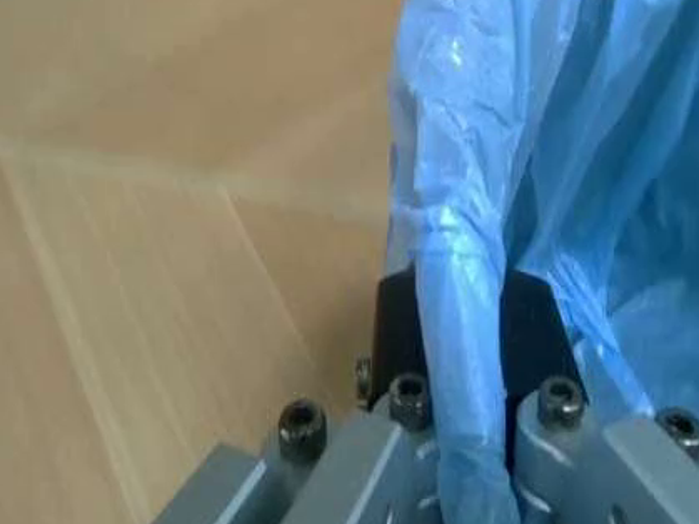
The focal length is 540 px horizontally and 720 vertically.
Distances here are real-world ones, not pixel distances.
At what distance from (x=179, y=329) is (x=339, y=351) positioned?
115 mm

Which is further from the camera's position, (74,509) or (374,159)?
(374,159)

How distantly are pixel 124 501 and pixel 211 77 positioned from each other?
0.862ft

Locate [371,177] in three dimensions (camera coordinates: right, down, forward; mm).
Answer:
(19, -50, 426)

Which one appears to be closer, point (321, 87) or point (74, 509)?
point (74, 509)

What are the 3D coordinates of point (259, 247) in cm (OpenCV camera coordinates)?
(-6.6, -0.8, 41.3)

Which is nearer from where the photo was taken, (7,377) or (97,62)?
(7,377)

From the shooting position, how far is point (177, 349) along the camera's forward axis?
389mm

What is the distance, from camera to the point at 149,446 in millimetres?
366

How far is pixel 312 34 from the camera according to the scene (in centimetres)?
48.6

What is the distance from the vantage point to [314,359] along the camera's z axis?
37.8 centimetres

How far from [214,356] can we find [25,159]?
20.9cm

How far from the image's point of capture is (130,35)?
497 millimetres

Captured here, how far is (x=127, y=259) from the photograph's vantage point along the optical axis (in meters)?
0.417

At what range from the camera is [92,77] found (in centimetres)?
48.1

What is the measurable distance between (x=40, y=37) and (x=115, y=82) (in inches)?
3.32

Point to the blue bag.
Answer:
(464,344)

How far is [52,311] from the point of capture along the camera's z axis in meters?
0.406
